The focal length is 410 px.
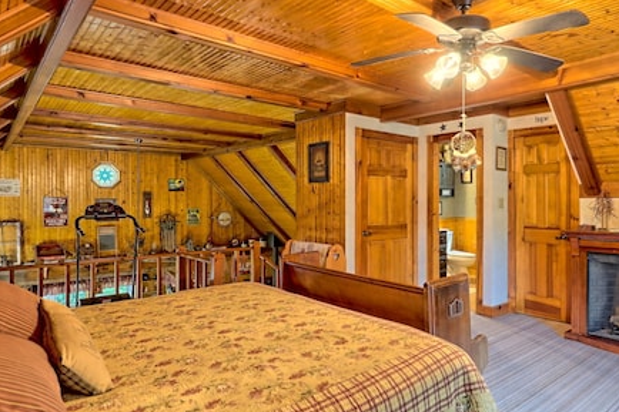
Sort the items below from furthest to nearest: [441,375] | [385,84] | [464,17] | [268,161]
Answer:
[268,161] > [385,84] > [464,17] > [441,375]

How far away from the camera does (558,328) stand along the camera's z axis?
4.32 metres

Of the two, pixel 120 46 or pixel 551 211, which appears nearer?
pixel 120 46

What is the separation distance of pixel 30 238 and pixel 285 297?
743 centimetres

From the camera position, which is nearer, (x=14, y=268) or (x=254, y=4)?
(x=254, y=4)

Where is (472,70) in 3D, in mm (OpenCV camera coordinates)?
(957, -790, 2261)

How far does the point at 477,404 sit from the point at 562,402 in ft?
5.40

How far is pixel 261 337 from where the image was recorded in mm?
1977

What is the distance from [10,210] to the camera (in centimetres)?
815

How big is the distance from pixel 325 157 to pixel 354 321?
3169 millimetres

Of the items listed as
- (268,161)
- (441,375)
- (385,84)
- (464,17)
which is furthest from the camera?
(268,161)

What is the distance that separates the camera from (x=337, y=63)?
3.60 meters

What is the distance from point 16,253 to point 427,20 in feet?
28.6

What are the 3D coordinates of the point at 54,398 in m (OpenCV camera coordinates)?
(-0.68, 0.53, 1.23)

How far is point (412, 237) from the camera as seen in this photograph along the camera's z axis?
5.54 meters

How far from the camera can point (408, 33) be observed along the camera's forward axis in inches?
113

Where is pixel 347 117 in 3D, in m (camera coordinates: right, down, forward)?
(0.48, -1.06, 4.86)

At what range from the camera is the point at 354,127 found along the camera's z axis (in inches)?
194

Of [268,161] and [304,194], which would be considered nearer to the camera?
[304,194]

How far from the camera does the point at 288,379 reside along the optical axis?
1.49m

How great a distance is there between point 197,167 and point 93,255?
2702 mm

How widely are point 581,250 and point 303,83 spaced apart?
3358mm

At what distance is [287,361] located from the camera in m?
1.66
